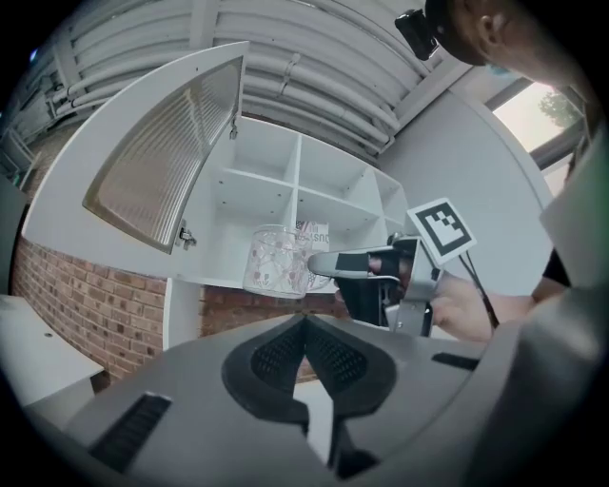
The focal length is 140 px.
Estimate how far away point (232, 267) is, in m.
0.53
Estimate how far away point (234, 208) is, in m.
0.57
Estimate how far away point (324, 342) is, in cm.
8.3
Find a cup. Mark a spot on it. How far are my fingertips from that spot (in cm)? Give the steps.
Where the fingertips would meet: at (314, 309), depth ≈ 11.0 cm
Cup: at (278, 261), depth ≈ 16.8 cm
Forward = object depth − fingertip depth = 16.8 − 11.0 = 5.8 cm
Right of the fingertips ≈ -3.9 cm
Down from the fingertips ≈ -3.3 cm
Straight-line distance = √(forward² + right² + down²) = √(5.8² + (-3.9)² + (-3.3)²) = 7.7 cm
